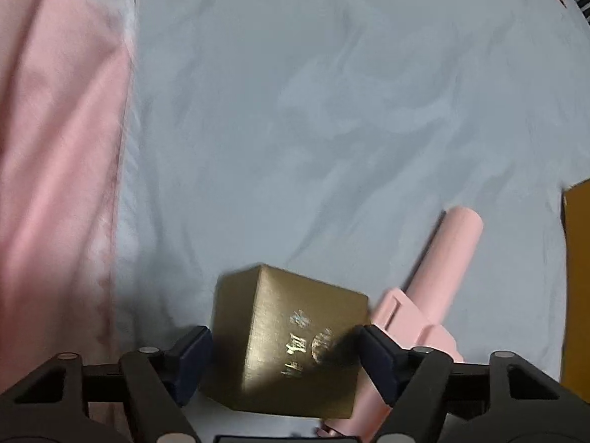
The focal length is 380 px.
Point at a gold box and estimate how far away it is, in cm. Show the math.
Location: (290, 341)
Opposite edges: (273, 414), (297, 274)
Span in the image = sqrt((297 - 273)^2 + (414 - 274)^2) = 142 px
True span: about 5.3 cm
Distance = focal length * true span / span in the image = 380 * 5.3 / 142 = 14.2 cm
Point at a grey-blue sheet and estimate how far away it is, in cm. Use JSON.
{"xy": [336, 86], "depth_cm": 23.0}
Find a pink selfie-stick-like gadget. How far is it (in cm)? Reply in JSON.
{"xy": [431, 281], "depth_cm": 20.3}
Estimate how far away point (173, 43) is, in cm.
19.4
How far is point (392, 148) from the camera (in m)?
0.234
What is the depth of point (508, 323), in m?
0.243
